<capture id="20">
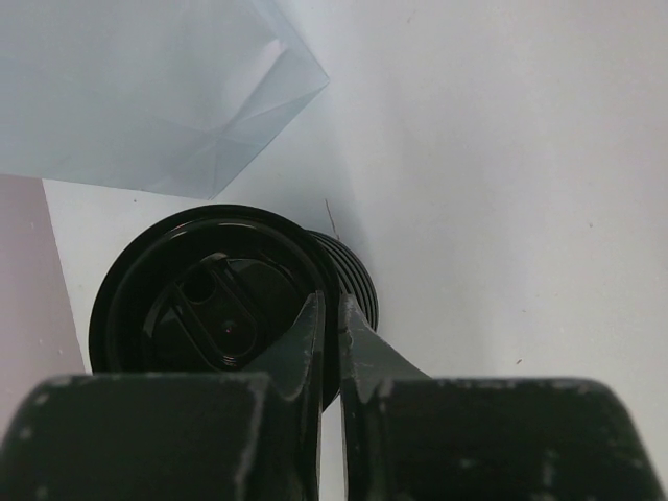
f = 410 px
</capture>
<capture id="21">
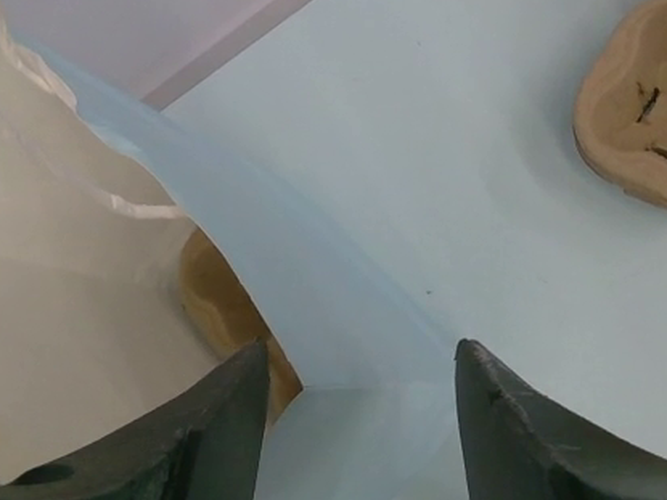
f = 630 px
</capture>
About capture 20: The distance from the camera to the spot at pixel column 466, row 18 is 7.9 in.
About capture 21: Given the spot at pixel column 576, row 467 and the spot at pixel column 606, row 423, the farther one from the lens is the spot at pixel column 606, row 423.
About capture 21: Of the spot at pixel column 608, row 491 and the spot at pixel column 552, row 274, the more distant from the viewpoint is the spot at pixel column 552, row 274.
